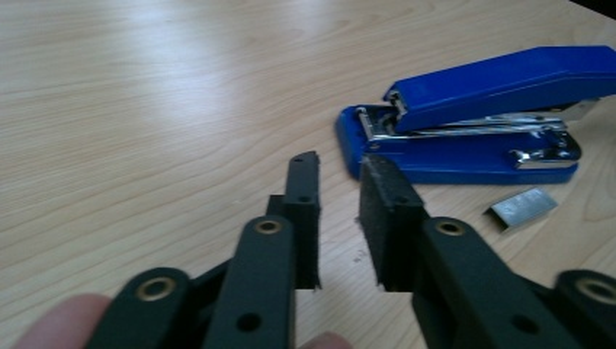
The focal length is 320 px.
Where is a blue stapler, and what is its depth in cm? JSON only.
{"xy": [469, 127], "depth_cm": 15.7}
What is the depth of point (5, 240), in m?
0.12
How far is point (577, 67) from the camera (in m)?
0.14
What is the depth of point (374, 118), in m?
0.16
